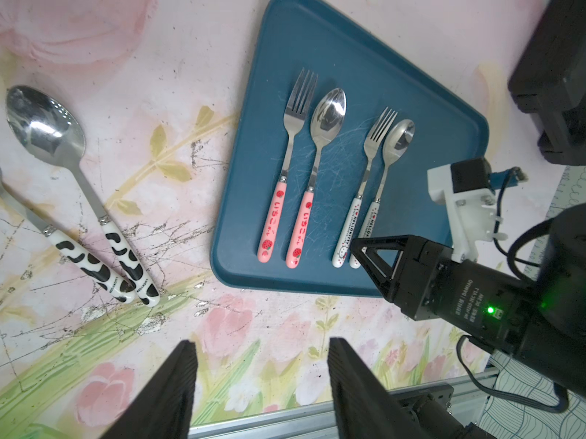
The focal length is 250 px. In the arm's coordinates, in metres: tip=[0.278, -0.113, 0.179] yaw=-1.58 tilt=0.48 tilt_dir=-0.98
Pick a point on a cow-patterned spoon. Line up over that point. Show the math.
Cow-patterned spoon: pixel (45, 128)
Where the gripper would land: (196, 236)
Offset right in the image ≈ -0.099 m
Offset up in the image ≈ 0.089 m
Image right, in the arm's axes = (cos(yaw), sin(yaw)) = (cos(-1.58), sin(-1.58)) = (-0.009, -1.000)
Image up, in the arm's axes = (-sin(yaw), cos(yaw)) = (1.000, -0.009)
Move = offset right * image right + offset up * image up = -0.099 * (-0.009, -1.000) + 0.089 * (1.000, -0.009) = (0.090, 0.098) m
Goal = tip + move = (0.278, -0.113) + (0.090, 0.098) = (0.368, -0.015) m
Distance to move = sqrt(0.090^2 + 0.098^2) = 0.133 m
Lined up already (within 0.02 m)? 0.133 >= 0.02, so no
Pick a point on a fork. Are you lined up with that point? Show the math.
Fork: pixel (302, 92)
Where the gripper would land: (196, 236)
Offset right in the image ≈ 0.105 m
Offset up in the image ≈ 0.130 m
Image right, in the arm's axes = (cos(yaw), sin(yaw)) = (cos(-1.58), sin(-1.58)) = (-0.009, -1.000)
Image up, in the arm's axes = (-sin(yaw), cos(yaw)) = (1.000, -0.009)
Move = offset right * image right + offset up * image up = 0.105 * (-0.009, -1.000) + 0.130 * (1.000, -0.009) = (0.129, -0.106) m
Goal = tip + move = (0.278, -0.113) + (0.129, -0.106) = (0.407, -0.219) m
Distance to move = sqrt(0.129^2 + (-0.106)^2) = 0.167 m
Lined up (within 0.02 m)? 0.167 >= 0.02, so no
